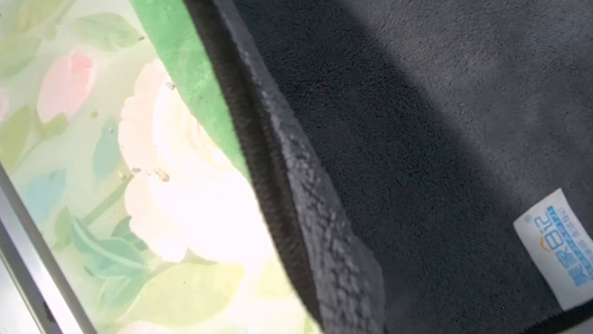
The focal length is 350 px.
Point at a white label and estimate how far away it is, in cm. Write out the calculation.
Position in the image: (562, 249)
Edges: (537, 267), (589, 235)
Apparent span = sqrt((589 - 537)**2 + (267 - 235)**2) = 61 px
Physical span ~ 2.6 cm
Distance = focal length * physical span / apparent span = 350 * 2.6 / 61 = 14.9 cm
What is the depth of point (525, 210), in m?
0.159
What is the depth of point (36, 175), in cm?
19.7
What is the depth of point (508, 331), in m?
0.152
